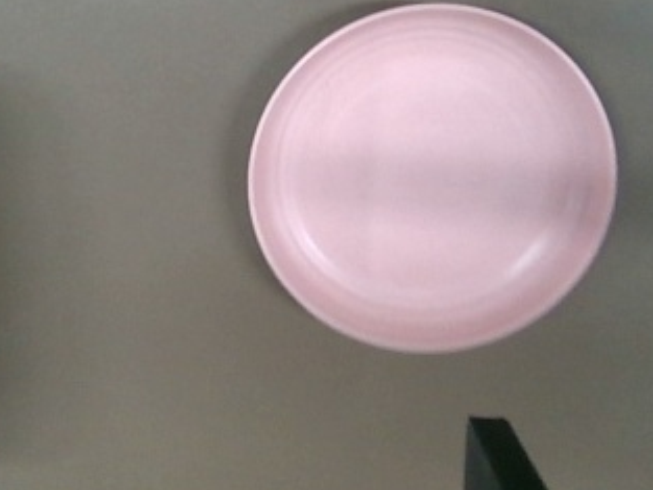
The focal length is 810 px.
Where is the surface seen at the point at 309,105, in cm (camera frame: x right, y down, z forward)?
(-0.9, -7.8, 44.5)

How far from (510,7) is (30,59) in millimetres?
266

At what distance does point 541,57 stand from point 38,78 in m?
0.276

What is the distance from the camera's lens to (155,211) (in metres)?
0.472

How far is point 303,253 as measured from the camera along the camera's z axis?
476mm

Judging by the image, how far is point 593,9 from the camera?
1.410 feet

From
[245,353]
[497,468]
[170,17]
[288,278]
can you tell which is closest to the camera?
[497,468]

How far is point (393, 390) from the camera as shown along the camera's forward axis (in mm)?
520

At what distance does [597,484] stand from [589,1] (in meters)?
0.308

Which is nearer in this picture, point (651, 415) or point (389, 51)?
point (389, 51)

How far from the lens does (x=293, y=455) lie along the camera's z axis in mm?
537

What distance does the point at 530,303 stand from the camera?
18.84 inches

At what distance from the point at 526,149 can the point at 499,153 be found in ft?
0.049

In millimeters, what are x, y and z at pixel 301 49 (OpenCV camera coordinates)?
(-14, -108, 437)

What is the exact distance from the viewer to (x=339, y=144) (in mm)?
456

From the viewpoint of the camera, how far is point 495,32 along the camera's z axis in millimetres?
425

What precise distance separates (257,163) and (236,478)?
0.221 metres

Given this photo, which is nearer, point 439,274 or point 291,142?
point 291,142

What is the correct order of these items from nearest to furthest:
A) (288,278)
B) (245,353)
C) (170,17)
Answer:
(170,17) → (288,278) → (245,353)

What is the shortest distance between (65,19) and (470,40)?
0.725 ft

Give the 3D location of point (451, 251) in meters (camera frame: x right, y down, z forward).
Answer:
(0.073, 0.003, 0.483)

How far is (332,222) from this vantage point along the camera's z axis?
1.555 feet

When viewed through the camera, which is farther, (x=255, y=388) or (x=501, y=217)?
(x=255, y=388)
